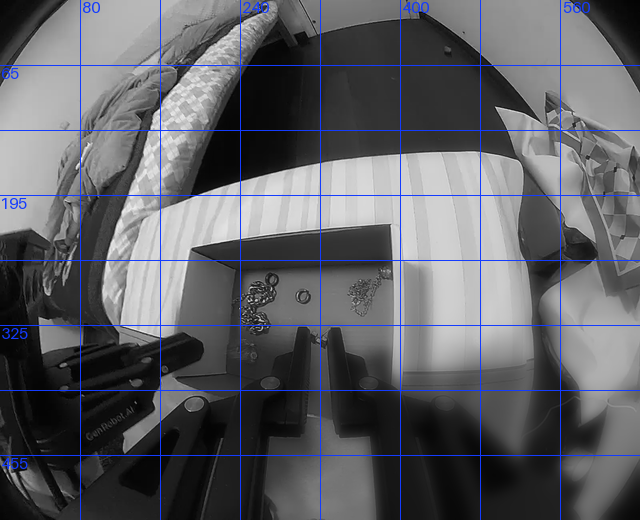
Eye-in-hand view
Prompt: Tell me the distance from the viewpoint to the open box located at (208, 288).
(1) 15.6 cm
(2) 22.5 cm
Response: 2

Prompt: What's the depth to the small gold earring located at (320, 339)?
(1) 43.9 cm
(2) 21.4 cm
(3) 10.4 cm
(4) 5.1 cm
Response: 2

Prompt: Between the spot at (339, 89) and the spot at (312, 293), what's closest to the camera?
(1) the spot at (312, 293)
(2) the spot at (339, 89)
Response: 1

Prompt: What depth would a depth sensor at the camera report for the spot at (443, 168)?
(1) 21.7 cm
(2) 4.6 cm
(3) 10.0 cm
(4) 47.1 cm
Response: 1

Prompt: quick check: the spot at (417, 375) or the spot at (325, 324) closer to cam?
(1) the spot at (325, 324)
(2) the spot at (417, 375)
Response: 2

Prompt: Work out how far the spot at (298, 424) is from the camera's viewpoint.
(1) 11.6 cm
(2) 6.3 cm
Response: 2

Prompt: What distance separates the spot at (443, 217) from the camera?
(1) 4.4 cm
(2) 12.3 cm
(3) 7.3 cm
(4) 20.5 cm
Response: 4

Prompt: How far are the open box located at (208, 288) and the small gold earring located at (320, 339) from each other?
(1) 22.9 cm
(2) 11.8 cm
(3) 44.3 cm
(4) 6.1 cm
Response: 2

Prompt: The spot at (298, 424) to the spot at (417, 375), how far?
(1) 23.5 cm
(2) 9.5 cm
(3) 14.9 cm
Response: 3

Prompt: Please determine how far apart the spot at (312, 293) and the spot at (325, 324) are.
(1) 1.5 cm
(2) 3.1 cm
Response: 2

